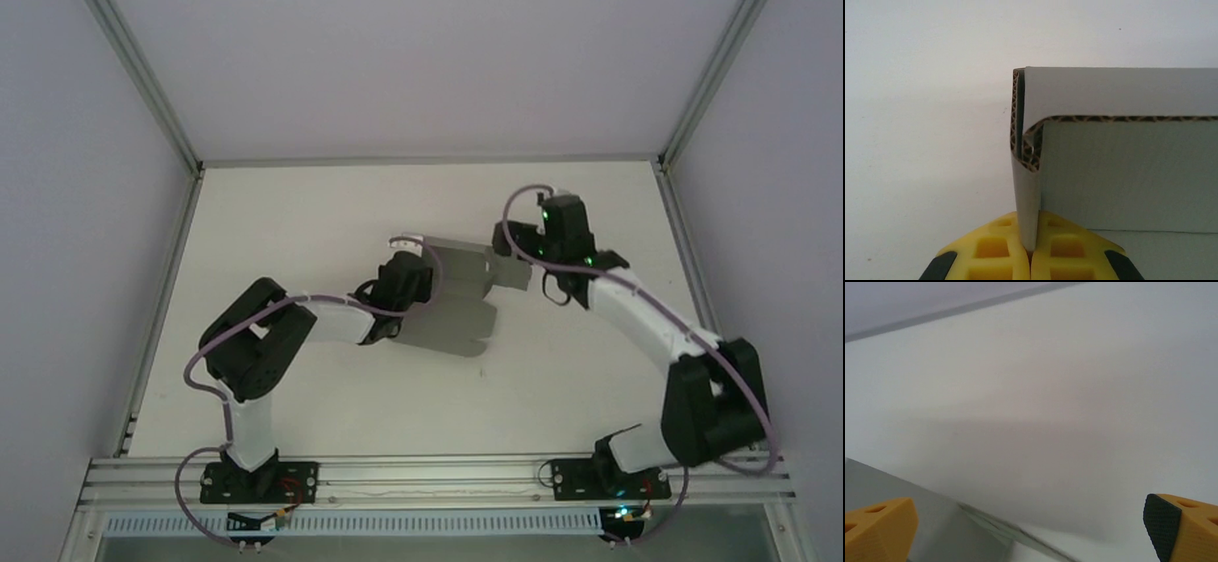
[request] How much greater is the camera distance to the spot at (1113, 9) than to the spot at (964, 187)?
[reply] Looks like 141 mm.
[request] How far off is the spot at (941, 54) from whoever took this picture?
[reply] About 234 mm from the camera.
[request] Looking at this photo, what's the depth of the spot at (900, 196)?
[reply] I'd estimate 153 mm.
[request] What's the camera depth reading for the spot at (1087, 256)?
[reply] About 61 mm from the camera.
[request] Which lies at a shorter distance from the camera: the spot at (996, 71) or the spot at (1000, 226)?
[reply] The spot at (1000, 226) is closest.
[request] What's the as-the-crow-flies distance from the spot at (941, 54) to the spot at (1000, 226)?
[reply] Approximately 211 mm.
